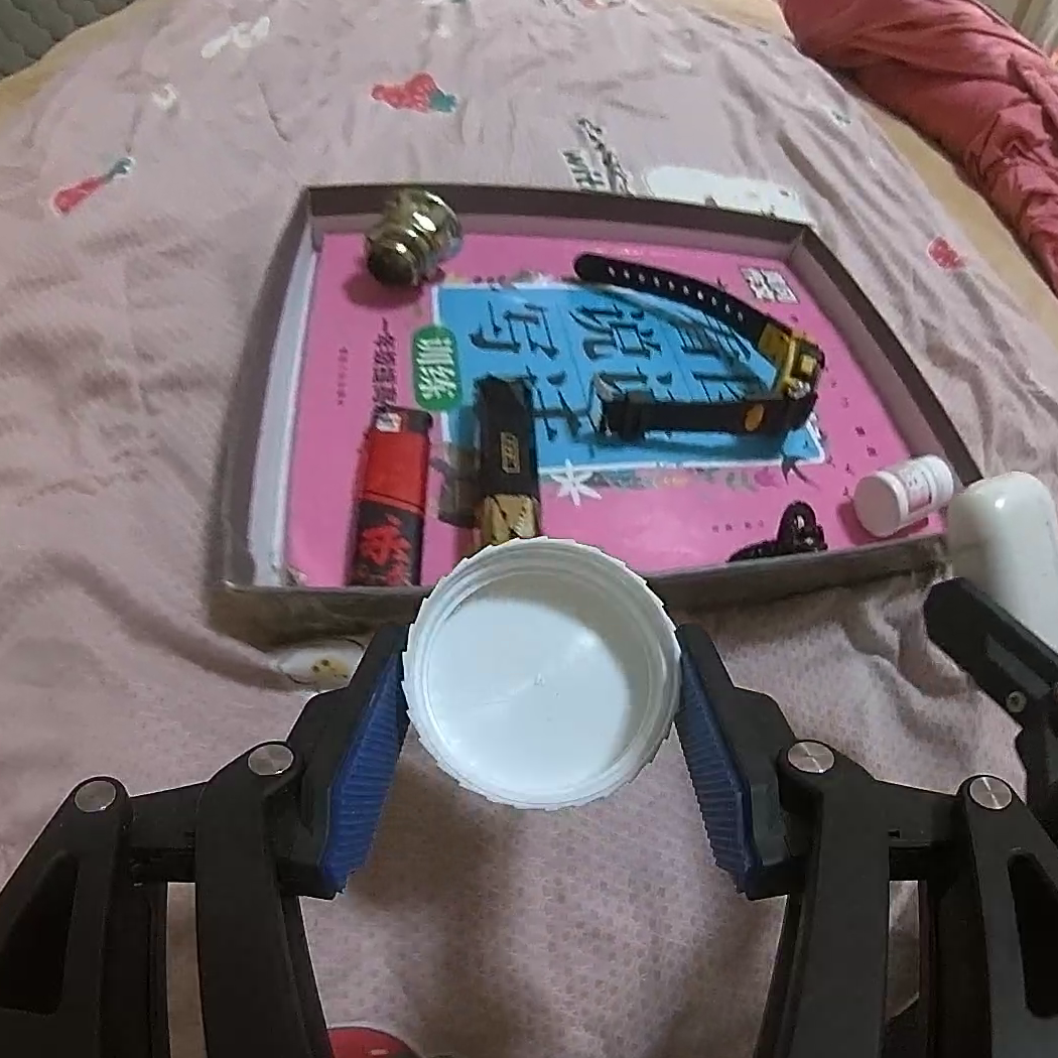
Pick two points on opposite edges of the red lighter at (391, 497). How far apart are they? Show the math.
True span: about 2.3 cm
Edges: (356, 495), (425, 500)
Span in the image = sqrt((425 - 356)^2 + (500 - 495)^2) = 69 px
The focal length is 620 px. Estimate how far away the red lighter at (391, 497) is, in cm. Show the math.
Distance from the camera = focal length * true span / span in the image = 620 * 2.3 / 69 = 20.7 cm
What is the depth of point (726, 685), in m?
0.091
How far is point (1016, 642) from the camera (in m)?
0.111
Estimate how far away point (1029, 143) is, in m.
0.594
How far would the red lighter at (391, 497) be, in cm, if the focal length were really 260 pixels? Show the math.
Distance from the camera = focal length * true span / span in the image = 260 * 2.3 / 69 = 8.7 cm
